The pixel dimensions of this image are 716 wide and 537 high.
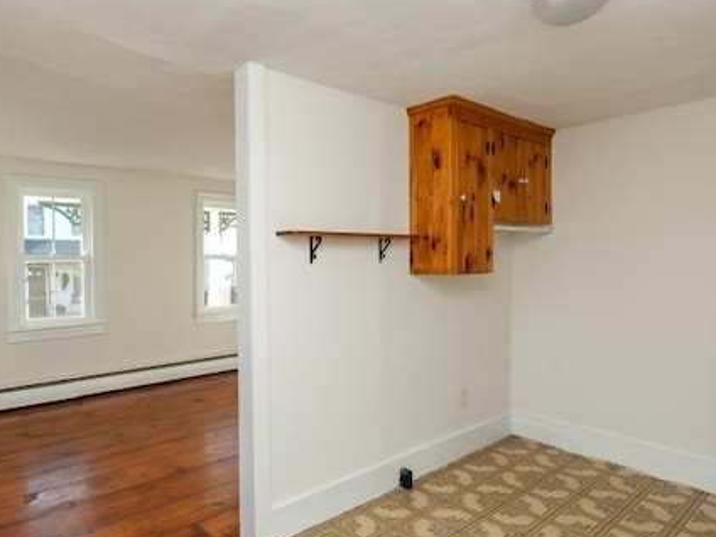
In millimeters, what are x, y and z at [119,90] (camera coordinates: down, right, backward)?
(-956, -1285, -2666)

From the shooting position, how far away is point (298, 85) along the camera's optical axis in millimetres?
2559

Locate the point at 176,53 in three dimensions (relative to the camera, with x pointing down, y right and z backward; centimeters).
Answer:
(-93, -79, -220)

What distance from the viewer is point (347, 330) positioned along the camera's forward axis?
2816mm

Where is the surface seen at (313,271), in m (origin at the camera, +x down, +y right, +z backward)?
(0.01, -0.24, -2.64)

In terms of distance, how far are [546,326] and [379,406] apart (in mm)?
1576

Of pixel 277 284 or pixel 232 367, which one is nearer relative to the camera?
pixel 277 284

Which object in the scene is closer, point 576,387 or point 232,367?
point 576,387

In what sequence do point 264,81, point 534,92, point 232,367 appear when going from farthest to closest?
point 232,367 > point 534,92 > point 264,81

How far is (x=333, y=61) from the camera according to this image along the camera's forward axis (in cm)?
237

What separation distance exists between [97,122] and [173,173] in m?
2.12

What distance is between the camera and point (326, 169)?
107 inches

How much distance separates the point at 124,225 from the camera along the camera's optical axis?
511 centimetres

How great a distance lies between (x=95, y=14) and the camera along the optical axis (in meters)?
1.82

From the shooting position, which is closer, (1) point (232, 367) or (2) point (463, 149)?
(2) point (463, 149)

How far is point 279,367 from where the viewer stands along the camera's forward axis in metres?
2.47

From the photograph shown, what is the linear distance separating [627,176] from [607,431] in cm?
165

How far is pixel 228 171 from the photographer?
5414 mm

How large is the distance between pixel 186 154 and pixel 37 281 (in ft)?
6.20

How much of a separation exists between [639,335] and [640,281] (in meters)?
0.34

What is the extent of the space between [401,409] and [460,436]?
0.65 meters

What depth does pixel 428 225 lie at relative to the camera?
309 centimetres

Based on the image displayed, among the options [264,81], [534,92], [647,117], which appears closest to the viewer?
[264,81]
